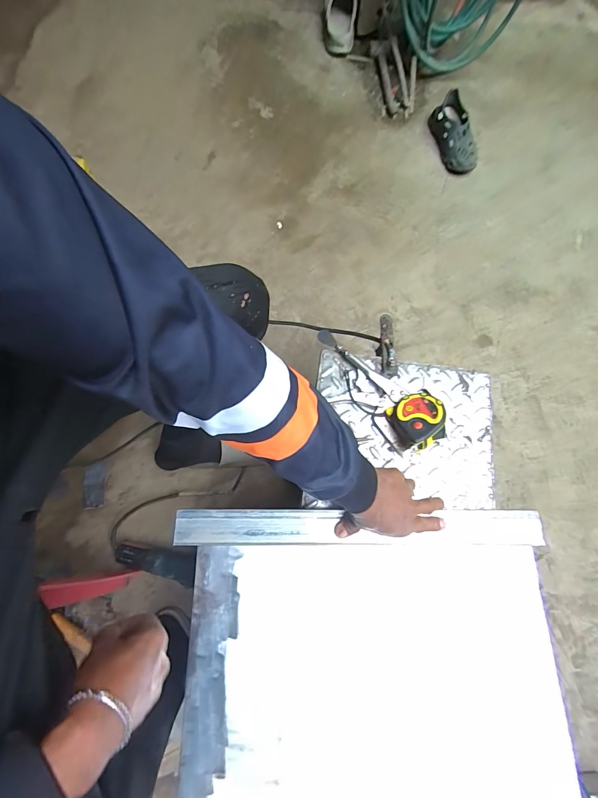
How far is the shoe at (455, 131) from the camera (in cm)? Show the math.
Edges: (443, 100), (471, 171)
Real size across the view ≈ 25.6 cm
Size in the image = √((471 - 443)² + (171 - 100)²) = 76 px
Focal length ≈ 330 px
Depth = focal length × real size / size in the image = 330 × 25.6 / 76 = 111.2 cm
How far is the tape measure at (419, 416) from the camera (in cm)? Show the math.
Edges: (393, 433), (444, 407)
Real size across the view ≈ 9.1 cm
Size in the image = √((444 - 393)² + (433 - 407)²) = 57 px
Depth = focal length × real size / size in the image = 330 × 9.1 / 57 = 52.7 cm
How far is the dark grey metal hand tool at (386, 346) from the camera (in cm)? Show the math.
Edges: (381, 315), (389, 378)
Real size across the view ≈ 11.9 cm
Size in the image = √((389 - 381)² + (378 - 315)²) = 64 px
Depth = focal length × real size / size in the image = 330 × 11.9 / 64 = 61.4 cm
